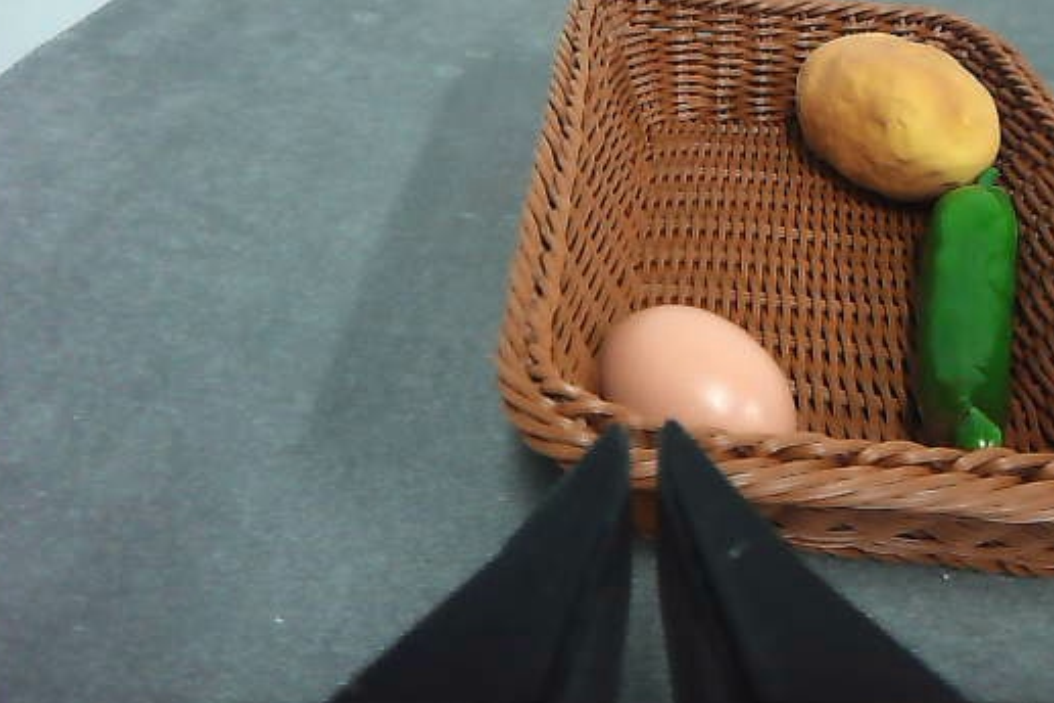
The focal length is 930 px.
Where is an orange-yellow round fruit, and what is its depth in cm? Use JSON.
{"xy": [895, 113], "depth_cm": 35.3}
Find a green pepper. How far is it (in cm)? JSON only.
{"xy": [967, 311], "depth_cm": 29.2}
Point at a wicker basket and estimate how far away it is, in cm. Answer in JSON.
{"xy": [591, 146], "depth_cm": 32.0}
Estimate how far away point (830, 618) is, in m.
0.077
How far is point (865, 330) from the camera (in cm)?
31.9
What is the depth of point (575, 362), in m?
0.247
